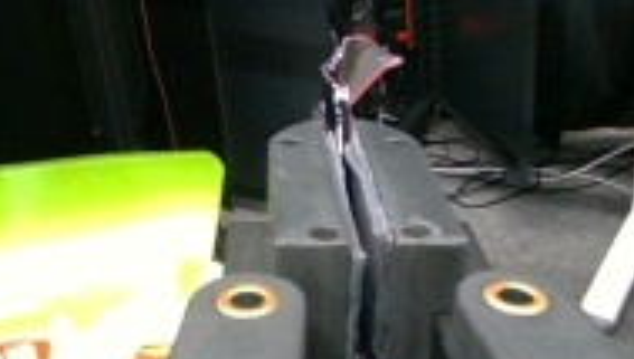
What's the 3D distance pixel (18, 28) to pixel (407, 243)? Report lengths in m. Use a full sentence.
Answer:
As the crow flies, pixel (18, 28) to pixel (407, 243) is 1.46 m.
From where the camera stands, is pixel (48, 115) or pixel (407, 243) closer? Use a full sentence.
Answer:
From the camera's viewpoint, the closer of pixel (48, 115) and pixel (407, 243) is pixel (407, 243).
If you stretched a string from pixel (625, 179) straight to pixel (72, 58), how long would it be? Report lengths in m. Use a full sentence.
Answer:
The distance separating pixel (625, 179) and pixel (72, 58) is roughly 1.33 m.
